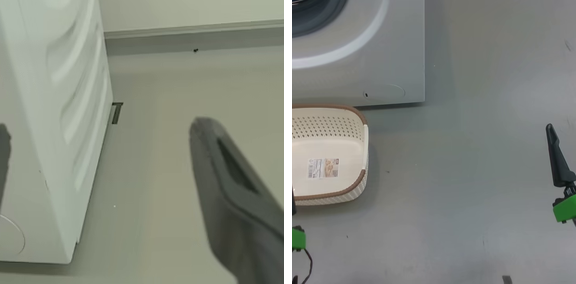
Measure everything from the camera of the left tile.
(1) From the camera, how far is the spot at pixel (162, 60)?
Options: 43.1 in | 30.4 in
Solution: 43.1 in
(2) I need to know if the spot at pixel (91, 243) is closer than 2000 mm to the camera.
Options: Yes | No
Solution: Yes
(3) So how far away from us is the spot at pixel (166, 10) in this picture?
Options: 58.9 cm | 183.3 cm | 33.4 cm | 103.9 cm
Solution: 103.9 cm
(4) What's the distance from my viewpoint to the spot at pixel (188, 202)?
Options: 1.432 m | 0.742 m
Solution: 0.742 m
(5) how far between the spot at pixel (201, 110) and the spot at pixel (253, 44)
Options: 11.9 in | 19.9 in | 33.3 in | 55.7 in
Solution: 11.9 in
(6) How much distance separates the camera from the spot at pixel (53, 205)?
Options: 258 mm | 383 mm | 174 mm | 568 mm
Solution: 568 mm
